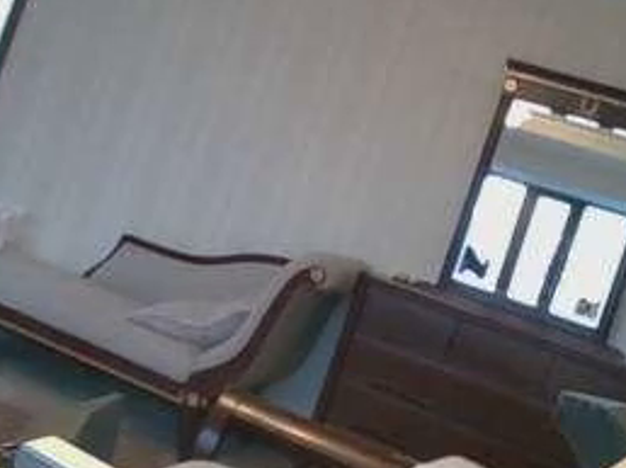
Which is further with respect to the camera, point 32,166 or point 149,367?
point 32,166

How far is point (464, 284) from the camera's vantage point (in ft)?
13.402

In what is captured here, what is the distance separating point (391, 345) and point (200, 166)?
51.38 inches

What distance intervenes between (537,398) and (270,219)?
1.423 metres

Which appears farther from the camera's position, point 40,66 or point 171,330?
point 40,66

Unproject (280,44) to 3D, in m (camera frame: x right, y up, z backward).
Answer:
(-0.154, 0.868, -4.360)

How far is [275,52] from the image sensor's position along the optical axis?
14.313 ft

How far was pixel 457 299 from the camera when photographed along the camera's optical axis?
3.915 m

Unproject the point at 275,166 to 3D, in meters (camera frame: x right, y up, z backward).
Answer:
(-0.174, 0.309, -4.315)

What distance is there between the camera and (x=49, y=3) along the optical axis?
15.294 feet

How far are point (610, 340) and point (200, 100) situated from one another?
2.081 m

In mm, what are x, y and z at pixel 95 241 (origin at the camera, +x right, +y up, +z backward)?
(-1023, -31, -4492)

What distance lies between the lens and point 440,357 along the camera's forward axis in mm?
3650

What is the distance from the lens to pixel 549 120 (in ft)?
13.278

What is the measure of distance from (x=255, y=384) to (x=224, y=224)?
88.9 cm

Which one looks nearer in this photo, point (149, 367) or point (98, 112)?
point (149, 367)

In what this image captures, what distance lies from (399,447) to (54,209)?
2.026 m

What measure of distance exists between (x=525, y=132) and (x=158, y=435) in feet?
6.399

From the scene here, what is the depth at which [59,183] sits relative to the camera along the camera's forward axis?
4567mm

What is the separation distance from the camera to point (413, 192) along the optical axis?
4.159 metres

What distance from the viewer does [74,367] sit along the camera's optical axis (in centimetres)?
431.0
